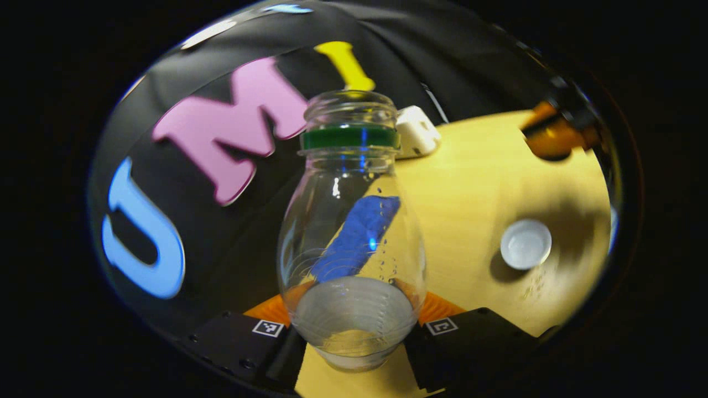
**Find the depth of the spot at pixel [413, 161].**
52.9 cm.

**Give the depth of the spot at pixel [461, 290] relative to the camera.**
19.5 cm.

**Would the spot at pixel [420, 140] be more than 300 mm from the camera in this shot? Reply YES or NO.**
YES.

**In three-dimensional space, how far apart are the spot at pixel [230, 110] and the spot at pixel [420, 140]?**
51.6 cm.

